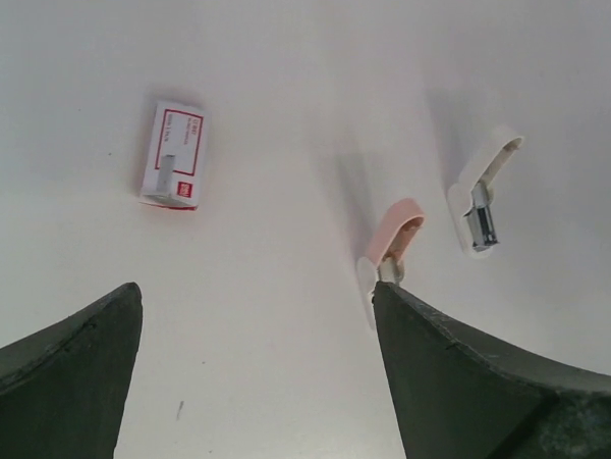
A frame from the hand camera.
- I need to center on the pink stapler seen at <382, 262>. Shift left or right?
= right
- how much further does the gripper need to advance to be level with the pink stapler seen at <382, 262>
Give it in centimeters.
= 10.5
